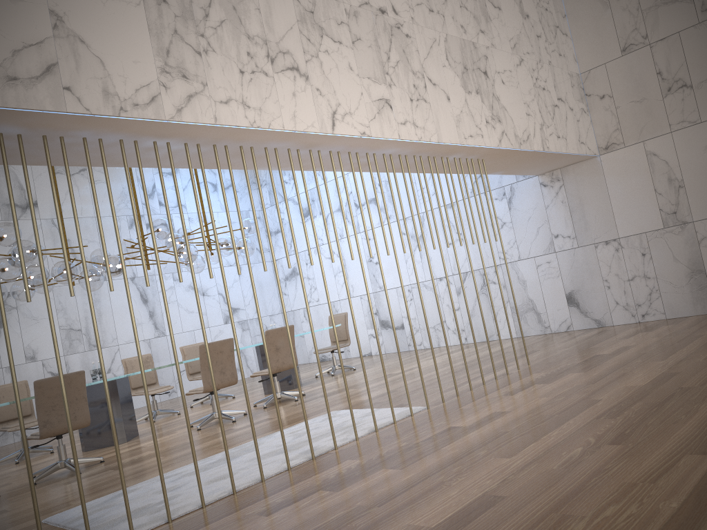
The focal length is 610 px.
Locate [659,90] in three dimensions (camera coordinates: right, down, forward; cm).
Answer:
(417, -239, 835)

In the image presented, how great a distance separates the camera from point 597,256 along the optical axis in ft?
30.0

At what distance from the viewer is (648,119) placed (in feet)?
27.8

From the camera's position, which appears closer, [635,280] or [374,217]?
[635,280]

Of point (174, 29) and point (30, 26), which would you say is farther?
point (174, 29)

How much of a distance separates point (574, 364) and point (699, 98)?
13.9ft

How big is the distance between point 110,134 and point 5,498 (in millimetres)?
3716

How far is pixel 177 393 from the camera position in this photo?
1224 centimetres

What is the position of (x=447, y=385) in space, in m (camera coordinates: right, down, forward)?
(1.04, 1.34, 6.80)

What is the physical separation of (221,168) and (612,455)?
3.81m

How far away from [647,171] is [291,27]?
5877 mm

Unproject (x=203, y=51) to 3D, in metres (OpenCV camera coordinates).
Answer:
(-1.05, -1.50, 4.29)

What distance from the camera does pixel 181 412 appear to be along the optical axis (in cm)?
951

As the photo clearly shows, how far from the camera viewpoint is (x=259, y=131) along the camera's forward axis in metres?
4.60

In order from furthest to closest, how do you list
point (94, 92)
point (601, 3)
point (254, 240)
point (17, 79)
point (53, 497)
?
point (254, 240) > point (601, 3) > point (53, 497) > point (94, 92) > point (17, 79)

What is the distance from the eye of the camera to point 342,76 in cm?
528

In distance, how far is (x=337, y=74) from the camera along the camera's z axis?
525cm

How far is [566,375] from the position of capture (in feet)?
19.5

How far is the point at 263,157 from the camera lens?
211 inches

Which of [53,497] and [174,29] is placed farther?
[53,497]

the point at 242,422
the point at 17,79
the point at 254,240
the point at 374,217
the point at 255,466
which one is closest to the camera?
the point at 17,79

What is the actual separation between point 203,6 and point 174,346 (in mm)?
2404

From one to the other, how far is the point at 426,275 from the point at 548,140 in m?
4.12
